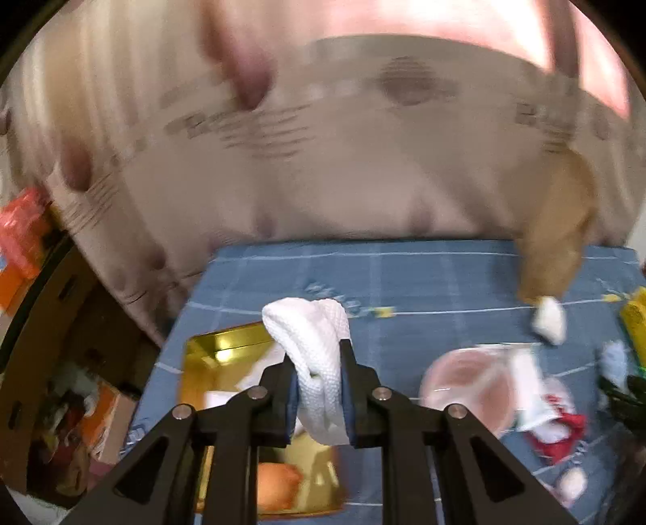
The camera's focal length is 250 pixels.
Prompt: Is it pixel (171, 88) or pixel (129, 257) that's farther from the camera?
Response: pixel (129, 257)

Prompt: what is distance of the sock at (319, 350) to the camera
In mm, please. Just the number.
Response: 99

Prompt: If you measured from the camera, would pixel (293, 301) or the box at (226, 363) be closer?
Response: pixel (293, 301)

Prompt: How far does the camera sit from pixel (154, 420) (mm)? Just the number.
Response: 254

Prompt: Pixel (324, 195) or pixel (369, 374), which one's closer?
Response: pixel (369, 374)

